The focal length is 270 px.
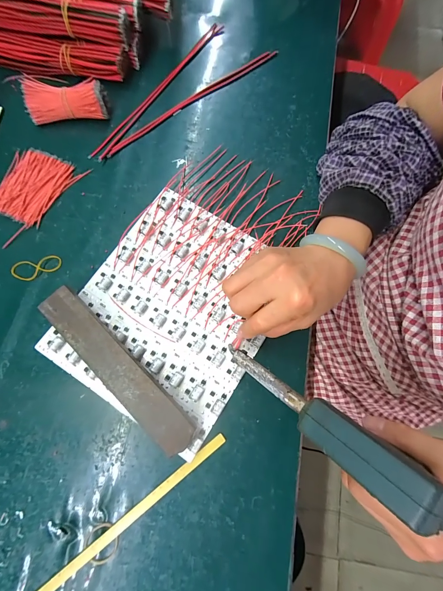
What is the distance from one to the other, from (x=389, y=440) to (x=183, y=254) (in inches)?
10.14

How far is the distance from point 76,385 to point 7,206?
234 mm

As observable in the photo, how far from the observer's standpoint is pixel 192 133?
364 millimetres

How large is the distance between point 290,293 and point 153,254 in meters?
0.178

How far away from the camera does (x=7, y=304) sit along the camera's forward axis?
30.2cm

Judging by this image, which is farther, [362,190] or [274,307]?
[362,190]

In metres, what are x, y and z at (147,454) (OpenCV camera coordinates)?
(-0.074, 0.158, 0.264)

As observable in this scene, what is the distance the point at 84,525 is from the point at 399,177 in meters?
0.447

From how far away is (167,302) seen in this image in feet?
0.988

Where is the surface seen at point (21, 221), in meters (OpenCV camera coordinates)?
(-0.244, -0.091, 0.326)

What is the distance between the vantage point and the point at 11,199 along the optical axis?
0.327 metres

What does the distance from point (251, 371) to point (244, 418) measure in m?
0.069

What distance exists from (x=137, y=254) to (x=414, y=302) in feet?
0.964

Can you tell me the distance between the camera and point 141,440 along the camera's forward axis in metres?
0.269

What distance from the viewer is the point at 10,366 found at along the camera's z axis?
0.285 meters

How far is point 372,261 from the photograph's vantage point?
31.1 cm

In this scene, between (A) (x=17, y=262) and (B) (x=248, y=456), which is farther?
(A) (x=17, y=262)

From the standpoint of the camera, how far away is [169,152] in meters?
0.353

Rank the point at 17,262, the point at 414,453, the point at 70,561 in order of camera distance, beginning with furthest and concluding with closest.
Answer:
the point at 17,262 > the point at 70,561 > the point at 414,453

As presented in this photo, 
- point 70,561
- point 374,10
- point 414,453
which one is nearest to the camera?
point 414,453

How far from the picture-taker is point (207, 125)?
366 millimetres

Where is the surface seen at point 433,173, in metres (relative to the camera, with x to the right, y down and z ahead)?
(0.229, -0.132, 0.287)

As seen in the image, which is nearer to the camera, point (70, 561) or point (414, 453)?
point (414, 453)
